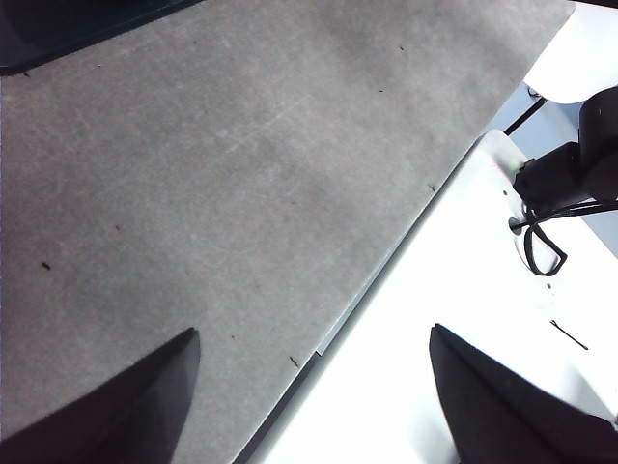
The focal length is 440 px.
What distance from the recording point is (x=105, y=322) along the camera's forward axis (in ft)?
0.809

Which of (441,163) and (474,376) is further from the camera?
(441,163)

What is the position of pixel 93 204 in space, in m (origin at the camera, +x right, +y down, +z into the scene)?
(-0.133, -0.017, 0.263)

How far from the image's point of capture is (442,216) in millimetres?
413

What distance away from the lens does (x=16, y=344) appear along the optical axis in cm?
22.3

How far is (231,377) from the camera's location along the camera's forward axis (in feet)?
0.888

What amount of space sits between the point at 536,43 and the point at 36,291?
677 mm

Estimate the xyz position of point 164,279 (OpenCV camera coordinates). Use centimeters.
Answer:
(-9.3, 2.9, 27.0)

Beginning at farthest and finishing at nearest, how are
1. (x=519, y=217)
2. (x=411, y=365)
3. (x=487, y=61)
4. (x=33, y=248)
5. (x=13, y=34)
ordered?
1. (x=487, y=61)
2. (x=519, y=217)
3. (x=411, y=365)
4. (x=13, y=34)
5. (x=33, y=248)

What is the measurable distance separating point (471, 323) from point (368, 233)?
0.124 meters

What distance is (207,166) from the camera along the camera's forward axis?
1.013ft

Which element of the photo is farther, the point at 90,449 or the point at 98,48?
the point at 98,48

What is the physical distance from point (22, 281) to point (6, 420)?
6.9cm

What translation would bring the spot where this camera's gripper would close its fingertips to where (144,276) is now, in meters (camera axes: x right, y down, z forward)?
(-0.104, -0.003, 0.141)

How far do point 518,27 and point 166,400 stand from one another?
687 mm

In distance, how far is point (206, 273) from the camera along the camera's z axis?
0.284m

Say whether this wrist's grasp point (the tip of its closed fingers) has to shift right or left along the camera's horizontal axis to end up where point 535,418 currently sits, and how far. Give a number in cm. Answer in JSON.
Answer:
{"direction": "right", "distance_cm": 3.7}

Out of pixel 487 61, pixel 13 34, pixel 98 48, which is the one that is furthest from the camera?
pixel 487 61

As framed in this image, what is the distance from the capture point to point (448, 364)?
105mm

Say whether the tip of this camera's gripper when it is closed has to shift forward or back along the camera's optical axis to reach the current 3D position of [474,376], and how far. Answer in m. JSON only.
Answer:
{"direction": "back", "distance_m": 0.032}

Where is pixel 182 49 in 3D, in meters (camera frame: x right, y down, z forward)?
(-0.100, -0.137, 0.331)

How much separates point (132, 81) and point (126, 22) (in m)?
0.046

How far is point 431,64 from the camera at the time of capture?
0.485m

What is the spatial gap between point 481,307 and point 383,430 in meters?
0.152

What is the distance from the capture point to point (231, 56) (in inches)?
13.83

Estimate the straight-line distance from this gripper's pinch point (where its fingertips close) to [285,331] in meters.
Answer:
0.180
